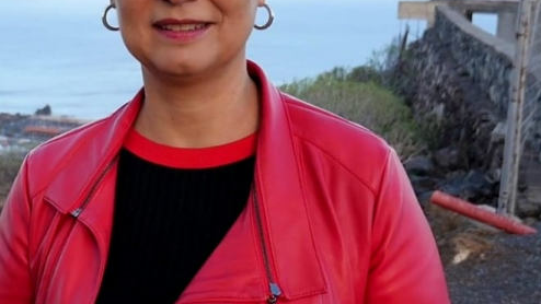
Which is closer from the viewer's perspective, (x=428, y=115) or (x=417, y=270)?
(x=417, y=270)

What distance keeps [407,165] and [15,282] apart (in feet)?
35.7

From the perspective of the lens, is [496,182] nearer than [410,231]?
No

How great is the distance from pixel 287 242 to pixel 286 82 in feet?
55.3

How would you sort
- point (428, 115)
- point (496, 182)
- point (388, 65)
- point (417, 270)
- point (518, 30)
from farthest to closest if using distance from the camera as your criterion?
point (388, 65), point (428, 115), point (496, 182), point (518, 30), point (417, 270)

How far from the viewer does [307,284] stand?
1585 millimetres

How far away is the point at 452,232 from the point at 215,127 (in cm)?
714

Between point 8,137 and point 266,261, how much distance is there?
19.9m

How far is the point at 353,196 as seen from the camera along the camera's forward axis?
164 cm

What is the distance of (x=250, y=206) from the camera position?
166 centimetres

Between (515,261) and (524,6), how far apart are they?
2349 mm

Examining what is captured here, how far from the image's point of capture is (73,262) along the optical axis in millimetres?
1684

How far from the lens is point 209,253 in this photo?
1698mm

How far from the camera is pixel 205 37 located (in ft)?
5.51

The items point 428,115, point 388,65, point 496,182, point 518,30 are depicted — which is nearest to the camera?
point 518,30

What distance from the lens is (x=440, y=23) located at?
2205cm

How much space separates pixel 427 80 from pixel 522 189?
908cm

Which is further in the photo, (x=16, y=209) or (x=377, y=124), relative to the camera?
(x=377, y=124)

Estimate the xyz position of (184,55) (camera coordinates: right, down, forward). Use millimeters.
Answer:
(-147, -166, 1672)

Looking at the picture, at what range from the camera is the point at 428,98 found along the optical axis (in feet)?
58.4

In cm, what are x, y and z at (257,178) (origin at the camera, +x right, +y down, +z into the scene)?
(-2, 5, 167)

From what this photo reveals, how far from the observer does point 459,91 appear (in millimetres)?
15209

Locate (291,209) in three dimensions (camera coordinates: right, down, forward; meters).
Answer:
(0.03, 0.10, 1.64)
